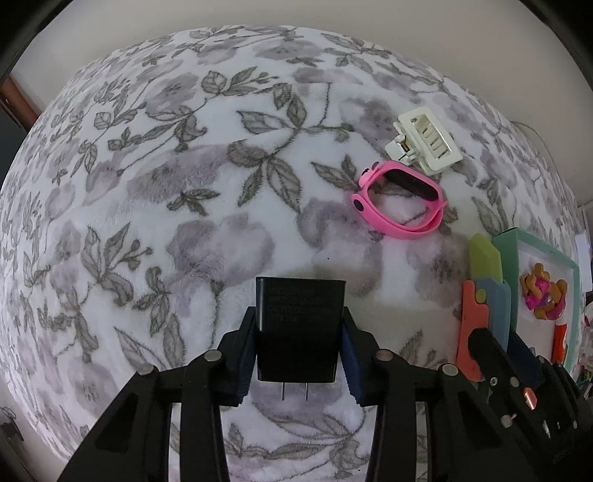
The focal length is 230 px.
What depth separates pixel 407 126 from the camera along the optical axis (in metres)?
0.133

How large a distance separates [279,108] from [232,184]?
79mm

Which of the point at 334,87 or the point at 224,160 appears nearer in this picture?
the point at 224,160

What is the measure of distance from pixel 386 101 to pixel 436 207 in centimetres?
11.6

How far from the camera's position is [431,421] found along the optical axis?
5.1 centimetres

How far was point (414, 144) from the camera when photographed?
131 mm

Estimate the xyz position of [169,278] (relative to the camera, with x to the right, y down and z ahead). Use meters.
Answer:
(-0.078, 0.014, 0.126)

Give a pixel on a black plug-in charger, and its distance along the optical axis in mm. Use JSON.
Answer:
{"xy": [300, 315], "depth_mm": 97}

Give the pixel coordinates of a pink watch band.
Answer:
(400,203)

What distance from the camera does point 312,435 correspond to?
4.31 inches

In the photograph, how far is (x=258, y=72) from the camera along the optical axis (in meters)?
0.168

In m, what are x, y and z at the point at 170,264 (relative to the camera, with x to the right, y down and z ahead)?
(-0.078, 0.006, 0.127)

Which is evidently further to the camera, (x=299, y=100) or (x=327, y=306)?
(x=299, y=100)

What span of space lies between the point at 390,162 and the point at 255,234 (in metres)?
0.099

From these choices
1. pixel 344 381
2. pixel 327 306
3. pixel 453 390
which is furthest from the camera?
pixel 344 381

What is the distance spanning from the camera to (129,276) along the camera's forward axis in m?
0.124

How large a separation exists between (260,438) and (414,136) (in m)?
0.227

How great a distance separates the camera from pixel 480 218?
0.479 feet

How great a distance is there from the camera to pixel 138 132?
150mm
